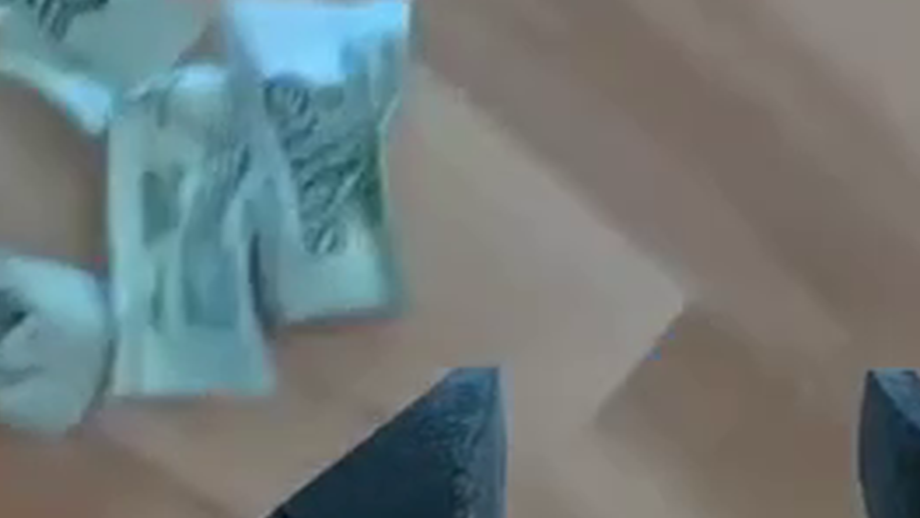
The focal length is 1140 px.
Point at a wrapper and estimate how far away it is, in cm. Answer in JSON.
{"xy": [316, 54], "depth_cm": 20.8}
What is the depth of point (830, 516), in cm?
23.6
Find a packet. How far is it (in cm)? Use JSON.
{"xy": [5, 316], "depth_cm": 19.9}
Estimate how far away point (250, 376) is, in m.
0.21
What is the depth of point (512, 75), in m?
0.22
